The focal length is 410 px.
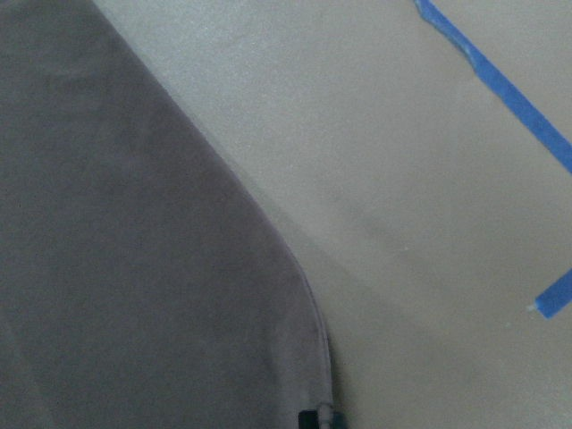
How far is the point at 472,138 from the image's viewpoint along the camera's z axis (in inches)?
7.95

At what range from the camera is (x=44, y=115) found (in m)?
0.220

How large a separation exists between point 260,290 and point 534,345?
12.4cm

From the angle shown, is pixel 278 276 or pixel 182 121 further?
pixel 182 121

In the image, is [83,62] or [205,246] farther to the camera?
[83,62]

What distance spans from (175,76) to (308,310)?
14.0 centimetres

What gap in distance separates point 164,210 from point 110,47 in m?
0.098

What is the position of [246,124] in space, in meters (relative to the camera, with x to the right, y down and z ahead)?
(-0.021, -0.045, 0.212)

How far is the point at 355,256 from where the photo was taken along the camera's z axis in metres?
0.194

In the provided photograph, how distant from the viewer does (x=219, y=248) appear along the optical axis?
0.652ft

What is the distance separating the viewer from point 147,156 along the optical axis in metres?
0.211

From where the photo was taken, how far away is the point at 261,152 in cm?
20.8

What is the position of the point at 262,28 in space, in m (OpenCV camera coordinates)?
(-0.013, -0.100, 0.222)

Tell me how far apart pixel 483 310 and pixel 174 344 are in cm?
14.1

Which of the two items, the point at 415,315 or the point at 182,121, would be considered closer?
the point at 415,315

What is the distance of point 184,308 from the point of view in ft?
0.637

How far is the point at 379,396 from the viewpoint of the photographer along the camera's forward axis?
0.595ft

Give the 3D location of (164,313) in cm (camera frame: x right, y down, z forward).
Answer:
(-5.8, 4.7, 19.5)

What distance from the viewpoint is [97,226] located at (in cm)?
20.6

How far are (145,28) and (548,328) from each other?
0.251 metres
